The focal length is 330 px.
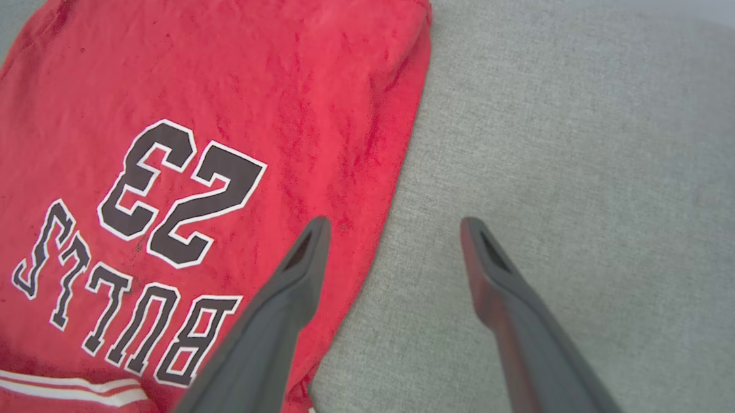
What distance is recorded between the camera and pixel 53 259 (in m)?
0.232

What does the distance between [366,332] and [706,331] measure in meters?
0.212

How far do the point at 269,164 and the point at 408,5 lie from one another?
145 mm

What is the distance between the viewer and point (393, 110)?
0.731 feet

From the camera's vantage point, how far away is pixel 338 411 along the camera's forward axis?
0.643 feet

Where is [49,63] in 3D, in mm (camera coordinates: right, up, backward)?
(-253, 114, -264)

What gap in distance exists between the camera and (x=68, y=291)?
8.94 inches

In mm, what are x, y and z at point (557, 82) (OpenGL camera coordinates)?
(134, 88, -222)

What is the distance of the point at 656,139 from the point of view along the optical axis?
208 mm

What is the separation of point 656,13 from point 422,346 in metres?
0.309

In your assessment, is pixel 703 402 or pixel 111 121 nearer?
pixel 703 402

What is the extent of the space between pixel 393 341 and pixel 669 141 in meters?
0.230

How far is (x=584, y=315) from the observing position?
18.9 cm

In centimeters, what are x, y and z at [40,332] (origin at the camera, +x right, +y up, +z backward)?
(-22.4, -8.6, -22.7)

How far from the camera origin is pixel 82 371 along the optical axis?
0.217m

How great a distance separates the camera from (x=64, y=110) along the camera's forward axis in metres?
0.252

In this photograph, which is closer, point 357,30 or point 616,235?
point 616,235

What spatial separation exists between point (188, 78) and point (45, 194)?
0.431 ft

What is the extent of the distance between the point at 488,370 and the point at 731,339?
0.157 meters

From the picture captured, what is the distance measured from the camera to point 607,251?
19.5 centimetres

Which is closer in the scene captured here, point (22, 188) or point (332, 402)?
point (332, 402)
